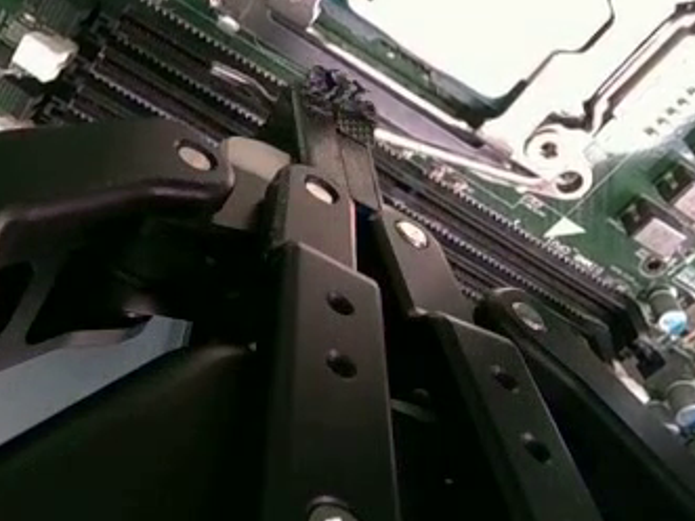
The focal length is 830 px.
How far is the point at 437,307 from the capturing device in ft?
0.37

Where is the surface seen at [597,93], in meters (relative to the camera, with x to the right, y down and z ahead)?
(0.049, -0.033, 0.167)

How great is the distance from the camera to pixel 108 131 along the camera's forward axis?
104 mm

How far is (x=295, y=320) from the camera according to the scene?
0.09m

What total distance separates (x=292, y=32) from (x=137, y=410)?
0.326ft

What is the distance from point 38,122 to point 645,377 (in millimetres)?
140

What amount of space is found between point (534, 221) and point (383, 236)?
0.07 meters

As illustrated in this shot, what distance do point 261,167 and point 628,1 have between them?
0.247 feet

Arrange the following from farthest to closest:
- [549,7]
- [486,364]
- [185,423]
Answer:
[549,7] > [486,364] > [185,423]

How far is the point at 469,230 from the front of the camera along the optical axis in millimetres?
188

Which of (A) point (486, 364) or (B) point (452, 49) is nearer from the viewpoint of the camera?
(A) point (486, 364)

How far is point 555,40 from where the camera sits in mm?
156

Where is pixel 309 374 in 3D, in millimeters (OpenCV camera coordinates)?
(-4, 11, 81)

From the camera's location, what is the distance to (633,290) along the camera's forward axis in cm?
20.2

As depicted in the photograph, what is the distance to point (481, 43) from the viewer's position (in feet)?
0.51

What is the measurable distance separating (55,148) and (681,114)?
128 millimetres

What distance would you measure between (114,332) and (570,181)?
0.368ft

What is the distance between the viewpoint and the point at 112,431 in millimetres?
73

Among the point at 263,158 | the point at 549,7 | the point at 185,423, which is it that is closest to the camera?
the point at 185,423

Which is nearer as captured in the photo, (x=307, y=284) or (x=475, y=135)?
(x=307, y=284)

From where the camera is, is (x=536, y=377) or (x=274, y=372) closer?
(x=274, y=372)

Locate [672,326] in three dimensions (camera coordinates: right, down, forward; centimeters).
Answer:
(7.3, 1.4, 19.8)

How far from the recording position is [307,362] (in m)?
0.08
